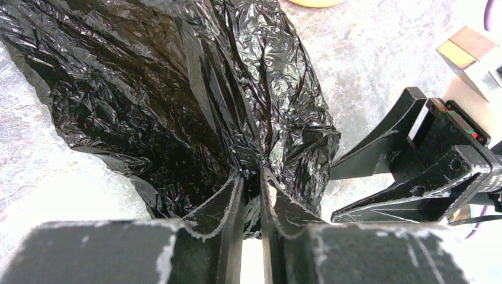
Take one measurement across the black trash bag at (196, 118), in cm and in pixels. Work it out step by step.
Actual size ≈ 21.4 cm
Edges: (52, 118), (330, 118)
Size in pixels = 330 − 52 = 278 px
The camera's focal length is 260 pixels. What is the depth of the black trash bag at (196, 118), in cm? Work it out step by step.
Distance = focal length × actual size / size in pixels = 260 × 21.4 / 278 = 20.0 cm
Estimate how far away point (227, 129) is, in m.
0.148
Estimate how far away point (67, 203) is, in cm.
19.9
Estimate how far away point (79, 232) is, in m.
0.032
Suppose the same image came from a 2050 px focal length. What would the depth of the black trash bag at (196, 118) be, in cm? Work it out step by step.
Distance = focal length × actual size / size in pixels = 2050 × 21.4 / 278 = 157.8 cm
